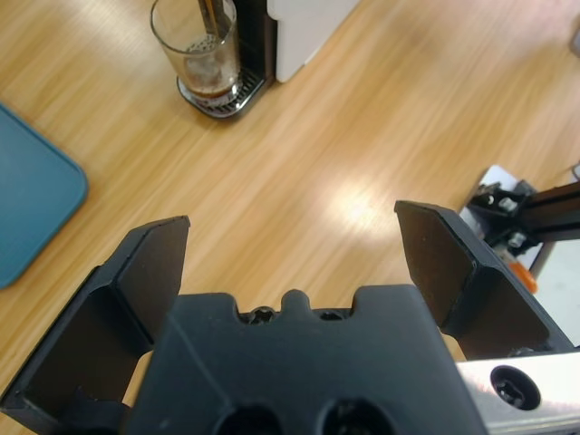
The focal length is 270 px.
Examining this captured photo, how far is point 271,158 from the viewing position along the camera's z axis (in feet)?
1.080

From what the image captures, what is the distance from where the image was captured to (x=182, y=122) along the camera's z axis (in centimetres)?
32.4

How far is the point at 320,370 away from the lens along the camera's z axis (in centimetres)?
4.5

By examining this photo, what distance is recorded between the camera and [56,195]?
301mm

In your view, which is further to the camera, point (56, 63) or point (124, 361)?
point (56, 63)

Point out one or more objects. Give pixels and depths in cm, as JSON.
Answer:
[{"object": "coffee", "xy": [207, 93], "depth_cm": 28.0}]

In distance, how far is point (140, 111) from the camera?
1.052 feet

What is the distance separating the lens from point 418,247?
107mm

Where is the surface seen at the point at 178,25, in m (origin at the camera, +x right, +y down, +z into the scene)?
(-0.114, -0.203, 0.258)

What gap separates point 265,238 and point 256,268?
0.037 m

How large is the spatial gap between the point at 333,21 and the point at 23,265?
0.456 meters

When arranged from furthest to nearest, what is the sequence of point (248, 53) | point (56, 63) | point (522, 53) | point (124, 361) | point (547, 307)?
point (522, 53) > point (547, 307) > point (56, 63) > point (248, 53) > point (124, 361)

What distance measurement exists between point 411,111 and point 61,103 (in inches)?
17.03

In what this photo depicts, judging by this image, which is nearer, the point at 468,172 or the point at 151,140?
the point at 151,140

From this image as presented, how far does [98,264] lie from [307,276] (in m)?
0.235

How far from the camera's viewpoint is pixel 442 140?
351mm

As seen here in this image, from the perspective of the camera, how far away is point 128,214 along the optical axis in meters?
0.308

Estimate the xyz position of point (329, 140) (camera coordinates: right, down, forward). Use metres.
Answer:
(0.042, -0.118, 0.338)
